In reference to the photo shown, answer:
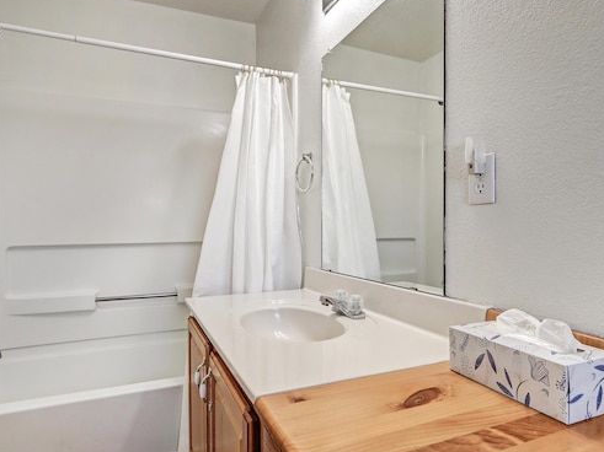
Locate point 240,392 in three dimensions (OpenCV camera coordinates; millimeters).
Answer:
(-124, 335, 703)

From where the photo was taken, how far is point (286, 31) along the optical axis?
6.31 feet

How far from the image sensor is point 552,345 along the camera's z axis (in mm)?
577

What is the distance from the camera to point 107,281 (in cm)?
206

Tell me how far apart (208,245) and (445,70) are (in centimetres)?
114

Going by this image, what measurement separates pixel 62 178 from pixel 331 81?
1.59 meters

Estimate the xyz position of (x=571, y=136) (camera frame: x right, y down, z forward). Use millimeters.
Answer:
(493, -163, 671)

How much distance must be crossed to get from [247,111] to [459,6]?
0.98 meters

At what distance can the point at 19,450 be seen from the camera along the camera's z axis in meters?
1.25

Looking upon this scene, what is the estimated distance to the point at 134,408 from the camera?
1.40 m

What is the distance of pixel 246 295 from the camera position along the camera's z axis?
149 centimetres

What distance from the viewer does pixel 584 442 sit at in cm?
47

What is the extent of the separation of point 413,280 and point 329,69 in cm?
96

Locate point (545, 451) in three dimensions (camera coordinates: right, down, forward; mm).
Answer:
(303, 282, 446)

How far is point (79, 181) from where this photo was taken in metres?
2.01

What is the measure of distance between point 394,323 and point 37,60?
228cm

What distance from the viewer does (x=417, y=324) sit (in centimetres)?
99

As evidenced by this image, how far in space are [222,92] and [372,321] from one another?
188 cm

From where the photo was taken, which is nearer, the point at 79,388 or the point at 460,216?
the point at 460,216

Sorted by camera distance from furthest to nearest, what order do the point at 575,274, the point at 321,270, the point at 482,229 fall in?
the point at 321,270, the point at 482,229, the point at 575,274

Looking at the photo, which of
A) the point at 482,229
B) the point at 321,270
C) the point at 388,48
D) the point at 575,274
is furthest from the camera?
the point at 321,270

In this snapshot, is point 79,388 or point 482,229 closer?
point 482,229

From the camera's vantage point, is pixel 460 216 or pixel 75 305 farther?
pixel 75 305
